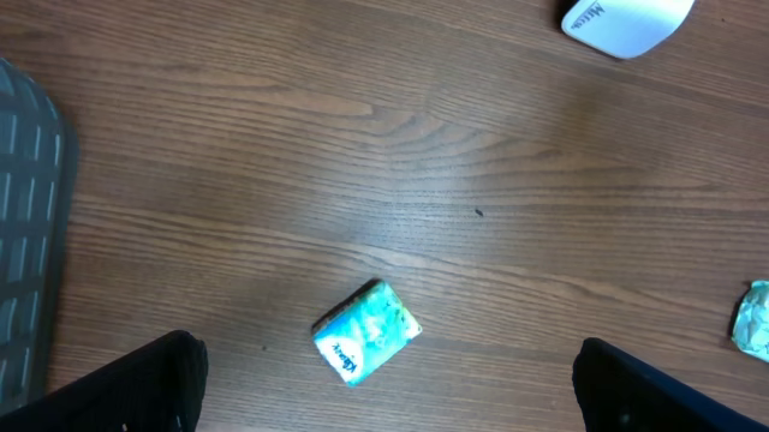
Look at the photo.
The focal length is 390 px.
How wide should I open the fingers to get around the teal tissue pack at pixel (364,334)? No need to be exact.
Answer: about 73 millimeters
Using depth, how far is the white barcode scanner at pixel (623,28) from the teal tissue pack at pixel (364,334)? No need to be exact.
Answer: about 350 millimeters
